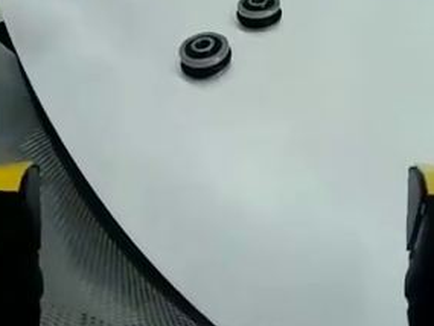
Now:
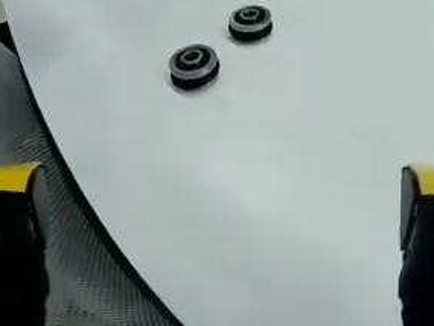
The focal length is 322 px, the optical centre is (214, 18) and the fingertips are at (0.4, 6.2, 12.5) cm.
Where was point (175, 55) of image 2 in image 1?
[185, 43]
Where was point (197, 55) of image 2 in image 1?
[208, 43]
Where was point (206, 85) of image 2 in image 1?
[217, 73]
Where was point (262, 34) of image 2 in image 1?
[271, 21]
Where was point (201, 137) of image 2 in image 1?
[216, 127]
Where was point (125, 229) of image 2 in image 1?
[139, 225]
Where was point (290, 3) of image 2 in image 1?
out of view
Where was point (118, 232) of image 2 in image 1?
[131, 229]
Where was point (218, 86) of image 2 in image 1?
[229, 74]
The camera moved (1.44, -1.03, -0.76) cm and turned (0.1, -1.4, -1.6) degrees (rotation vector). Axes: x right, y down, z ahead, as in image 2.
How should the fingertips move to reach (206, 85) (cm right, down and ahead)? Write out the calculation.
In image 1: (217, 73)
Lens distortion: small
Without the rotation = (217, 73) rotated by (-0.1, 1.4, 1.6) degrees = (223, 74)
Shift in x = 223 - 206 = 17 px
Pixels from centre = 223 - 214 = 9 px
Depth = (focal length * move right - pixels from centre * move ahead) / shift = (322 * 1.44 - 9 * (-0.76)) / 17 = (463.68 - (-6.84)) / 17 = 470.52 / 17 = 27.7 cm
Right of the camera = (x - centre x) * depth / focal length = (206 - 214) * 27.7 / 322 = -0.7 cm
Down from the camera = (y - centre y) * depth / focal length = (85 - 18) * 27.7 / 322 = 5.8 cm
Offset = (right, down, depth) - fingertips = (-0.7, 5.8, 27.7) - (0.4, 6.2, 12.5) = (-1.1, -0.4, 15.2) cm
Between the fingers? no
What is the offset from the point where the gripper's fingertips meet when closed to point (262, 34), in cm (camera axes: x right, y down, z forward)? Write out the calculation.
In image 1: (271, 21)
Lens distortion: small
Without the rotation = (271, 21) rotated by (-0.1, 1.4, 1.6) degrees = (279, 23)
Shift in x = 279 - 262 = 17 px
Pixels from centre = 279 - 214 = 65 px
Depth = (focal length * move right - pixels from centre * move ahead) / shift = (322 * 1.44 - 65 * (-0.76)) / 17 = (463.68 - (-49.4)) / 17 = 513.08 / 17 = 30.2 cm
Right of the camera = (x - centre x) * depth / focal length = (262 - 214) * 30.2 / 322 = 4.5 cm
Down from the camera = (y - centre y) * depth / focal length = (34 - 18) * 30.2 / 322 = 1.5 cm
Offset = (right, down, depth) - fingertips = (4.5, 1.5, 30.2) - (0.4, 6.2, 12.5) = (4.1, -4.7, 17.7) cm
Between the fingers? no
